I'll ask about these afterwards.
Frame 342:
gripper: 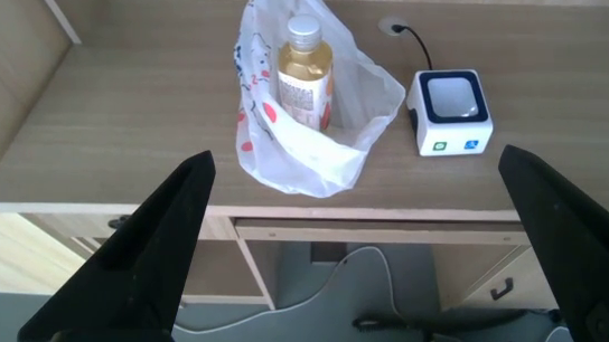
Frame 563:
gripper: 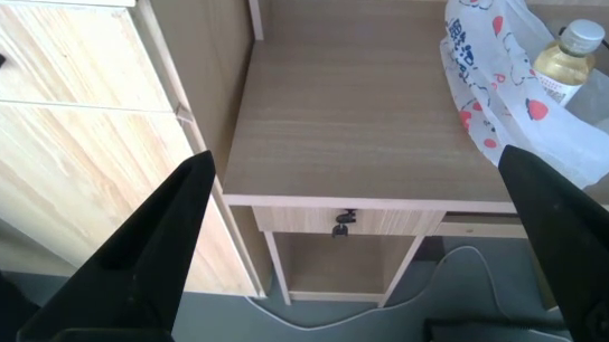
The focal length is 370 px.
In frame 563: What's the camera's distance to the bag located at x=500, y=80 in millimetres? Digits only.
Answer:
435
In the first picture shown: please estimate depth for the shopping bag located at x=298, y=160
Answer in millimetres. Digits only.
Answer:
423
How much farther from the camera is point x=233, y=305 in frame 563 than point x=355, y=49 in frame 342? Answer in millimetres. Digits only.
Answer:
477
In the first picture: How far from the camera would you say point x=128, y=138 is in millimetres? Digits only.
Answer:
502
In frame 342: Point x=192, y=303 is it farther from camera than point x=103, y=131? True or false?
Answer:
True.
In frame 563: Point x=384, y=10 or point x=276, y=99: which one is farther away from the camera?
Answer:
point x=384, y=10
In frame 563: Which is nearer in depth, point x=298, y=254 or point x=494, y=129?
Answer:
point x=494, y=129
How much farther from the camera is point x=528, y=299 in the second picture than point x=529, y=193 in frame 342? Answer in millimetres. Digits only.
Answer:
872
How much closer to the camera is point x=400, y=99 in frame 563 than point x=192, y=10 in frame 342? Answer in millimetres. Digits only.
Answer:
131
